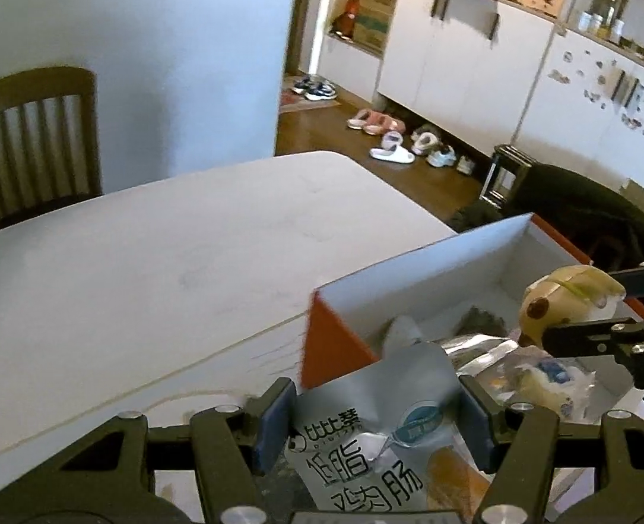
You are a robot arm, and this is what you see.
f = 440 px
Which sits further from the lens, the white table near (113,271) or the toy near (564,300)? the white table
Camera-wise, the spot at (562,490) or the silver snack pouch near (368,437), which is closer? the silver snack pouch near (368,437)
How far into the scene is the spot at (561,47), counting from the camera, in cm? approx. 156.7 centimetres
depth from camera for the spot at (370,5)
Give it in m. approx. 2.373 metres
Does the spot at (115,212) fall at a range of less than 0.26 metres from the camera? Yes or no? no
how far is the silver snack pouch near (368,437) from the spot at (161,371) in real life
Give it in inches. approx. 11.2 inches
